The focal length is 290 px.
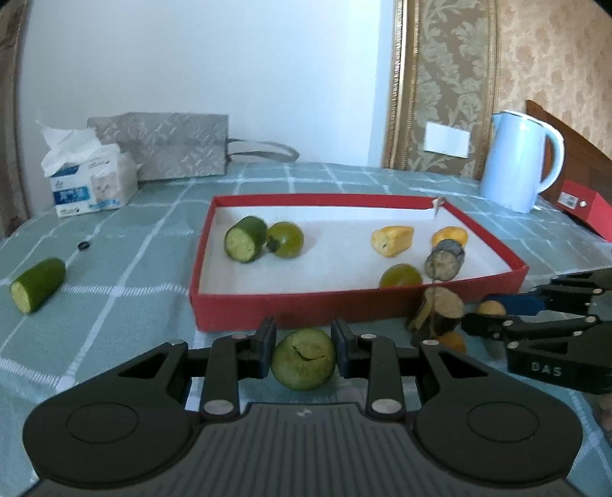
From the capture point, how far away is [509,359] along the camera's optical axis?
130mm

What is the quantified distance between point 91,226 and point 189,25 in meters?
0.651

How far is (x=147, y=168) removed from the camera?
0.448 m

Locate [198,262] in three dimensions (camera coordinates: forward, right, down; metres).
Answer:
(0.205, -0.079, 0.006)

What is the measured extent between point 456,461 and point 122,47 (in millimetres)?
990

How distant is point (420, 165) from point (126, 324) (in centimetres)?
83.2

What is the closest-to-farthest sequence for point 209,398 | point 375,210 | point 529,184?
point 209,398, point 375,210, point 529,184

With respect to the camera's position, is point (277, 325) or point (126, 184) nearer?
point (277, 325)

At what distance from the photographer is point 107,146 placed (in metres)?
0.338

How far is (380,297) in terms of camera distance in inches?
7.55

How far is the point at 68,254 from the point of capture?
0.817 ft

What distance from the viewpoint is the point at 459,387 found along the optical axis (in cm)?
6.2

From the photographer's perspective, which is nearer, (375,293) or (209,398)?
(209,398)

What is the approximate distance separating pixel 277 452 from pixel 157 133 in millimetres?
542

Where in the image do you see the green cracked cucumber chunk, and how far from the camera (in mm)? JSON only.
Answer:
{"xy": [304, 359], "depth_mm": 126}

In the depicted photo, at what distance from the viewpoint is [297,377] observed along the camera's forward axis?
124 mm

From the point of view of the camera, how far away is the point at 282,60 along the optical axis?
0.661 metres

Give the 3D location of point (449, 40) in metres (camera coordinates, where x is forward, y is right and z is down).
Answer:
(0.589, 0.434, -0.641)
